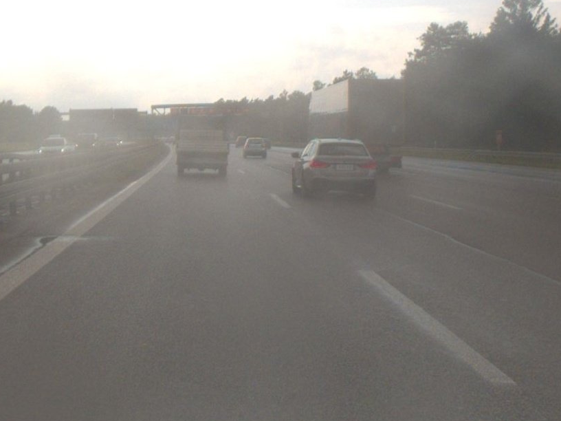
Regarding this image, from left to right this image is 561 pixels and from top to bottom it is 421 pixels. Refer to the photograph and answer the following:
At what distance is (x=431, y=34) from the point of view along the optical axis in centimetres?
4794

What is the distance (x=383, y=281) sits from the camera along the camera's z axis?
12154mm

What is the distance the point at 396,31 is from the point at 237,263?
117ft

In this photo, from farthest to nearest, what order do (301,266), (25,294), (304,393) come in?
(301,266) → (25,294) → (304,393)

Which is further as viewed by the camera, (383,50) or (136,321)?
(383,50)

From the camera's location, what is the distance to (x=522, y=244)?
16.6 meters

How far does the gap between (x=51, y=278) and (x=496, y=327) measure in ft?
16.2

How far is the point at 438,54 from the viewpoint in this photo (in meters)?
48.2

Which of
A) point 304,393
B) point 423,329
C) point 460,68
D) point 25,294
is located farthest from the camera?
point 460,68

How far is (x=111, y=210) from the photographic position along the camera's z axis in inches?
906

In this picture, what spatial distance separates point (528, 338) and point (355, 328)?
1.37 metres

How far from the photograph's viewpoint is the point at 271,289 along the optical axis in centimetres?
1129

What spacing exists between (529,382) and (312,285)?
14.9 feet

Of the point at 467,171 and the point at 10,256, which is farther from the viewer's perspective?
the point at 467,171

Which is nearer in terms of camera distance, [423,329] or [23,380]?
[23,380]

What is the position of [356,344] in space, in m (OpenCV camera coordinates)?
(0.56, 0.94, 8.37)

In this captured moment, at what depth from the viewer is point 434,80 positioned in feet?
158

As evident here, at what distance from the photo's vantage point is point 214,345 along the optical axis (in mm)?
8281

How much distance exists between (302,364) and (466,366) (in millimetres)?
1146

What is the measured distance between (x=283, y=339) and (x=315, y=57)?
40.3 meters

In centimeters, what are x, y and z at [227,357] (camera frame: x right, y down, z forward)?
(-37, 96, 776)

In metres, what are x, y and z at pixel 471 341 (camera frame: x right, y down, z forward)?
(1.45, 0.94, 8.61)

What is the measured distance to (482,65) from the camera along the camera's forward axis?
4774 cm
